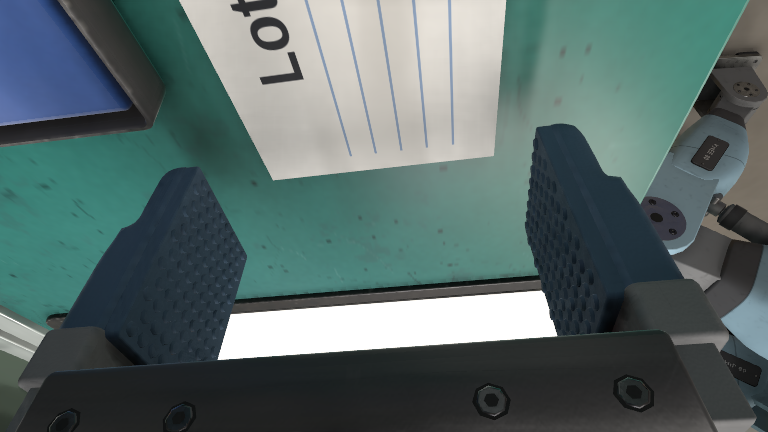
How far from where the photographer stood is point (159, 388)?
6.8 cm

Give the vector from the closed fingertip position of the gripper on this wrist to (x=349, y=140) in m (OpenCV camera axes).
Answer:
(-0.008, -0.019, 0.013)

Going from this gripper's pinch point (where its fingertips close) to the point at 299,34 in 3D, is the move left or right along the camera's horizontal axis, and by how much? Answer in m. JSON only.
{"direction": "left", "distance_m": 0.018}

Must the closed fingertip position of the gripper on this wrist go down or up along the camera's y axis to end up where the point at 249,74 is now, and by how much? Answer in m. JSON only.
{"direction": "up", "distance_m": 0.034}

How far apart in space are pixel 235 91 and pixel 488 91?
2.81 inches

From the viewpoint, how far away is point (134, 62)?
113 mm

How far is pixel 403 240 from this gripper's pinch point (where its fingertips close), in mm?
68

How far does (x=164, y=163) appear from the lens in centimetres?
15.5

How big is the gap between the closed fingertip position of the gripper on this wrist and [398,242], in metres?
0.069

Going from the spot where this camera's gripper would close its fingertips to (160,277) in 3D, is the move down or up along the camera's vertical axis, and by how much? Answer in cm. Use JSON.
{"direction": "down", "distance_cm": 1.8}

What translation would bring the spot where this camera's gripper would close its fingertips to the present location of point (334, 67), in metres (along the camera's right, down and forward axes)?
(-0.010, -0.035, -0.009)

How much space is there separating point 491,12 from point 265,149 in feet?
0.259

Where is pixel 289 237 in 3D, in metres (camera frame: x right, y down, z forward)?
(-0.040, 0.009, 0.193)

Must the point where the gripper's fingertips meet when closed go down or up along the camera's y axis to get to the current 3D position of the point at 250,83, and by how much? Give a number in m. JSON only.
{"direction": "up", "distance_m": 0.032}

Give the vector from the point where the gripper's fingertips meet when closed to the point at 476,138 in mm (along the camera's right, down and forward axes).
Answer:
(33, -20, 14)

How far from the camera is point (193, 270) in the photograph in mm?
114

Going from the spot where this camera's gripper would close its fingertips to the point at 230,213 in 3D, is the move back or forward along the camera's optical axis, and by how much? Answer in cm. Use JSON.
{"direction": "forward", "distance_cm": 4.7}

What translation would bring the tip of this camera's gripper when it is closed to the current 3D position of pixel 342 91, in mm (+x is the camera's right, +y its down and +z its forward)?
(-8, -30, -2)

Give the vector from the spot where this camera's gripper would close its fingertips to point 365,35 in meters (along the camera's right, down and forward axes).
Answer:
(-0.001, -0.041, -0.016)

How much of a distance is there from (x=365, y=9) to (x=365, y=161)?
53 mm
